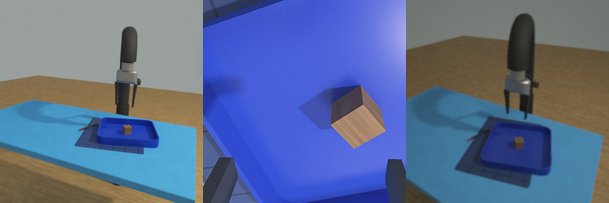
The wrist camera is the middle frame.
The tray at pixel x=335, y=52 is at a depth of 23.2 centimetres.
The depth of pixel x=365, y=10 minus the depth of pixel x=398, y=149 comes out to -7.2 centimetres.
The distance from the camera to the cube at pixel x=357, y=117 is 22.4 centimetres.
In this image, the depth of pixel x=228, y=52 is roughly 24.5 centimetres.
